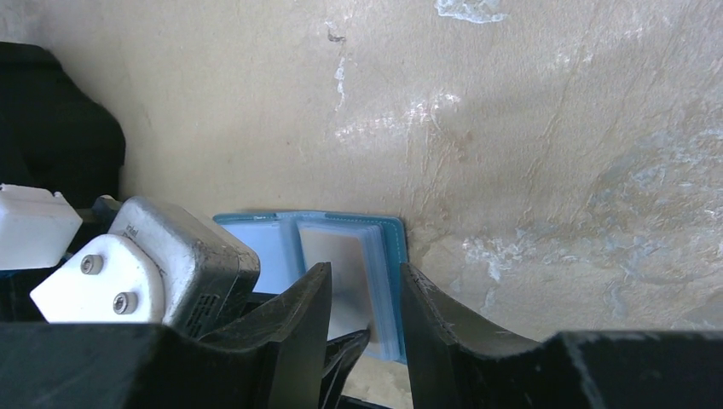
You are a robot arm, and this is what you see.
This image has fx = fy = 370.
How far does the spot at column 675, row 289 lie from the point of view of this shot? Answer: 15.6 centimeters
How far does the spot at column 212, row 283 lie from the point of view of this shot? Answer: 10.8 centimeters
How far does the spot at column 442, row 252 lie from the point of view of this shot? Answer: 21.2 centimeters
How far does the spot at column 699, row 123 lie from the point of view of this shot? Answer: 13.6 centimeters
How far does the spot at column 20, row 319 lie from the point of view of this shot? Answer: 38.7 centimeters
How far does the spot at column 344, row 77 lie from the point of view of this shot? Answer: 21.3 centimeters
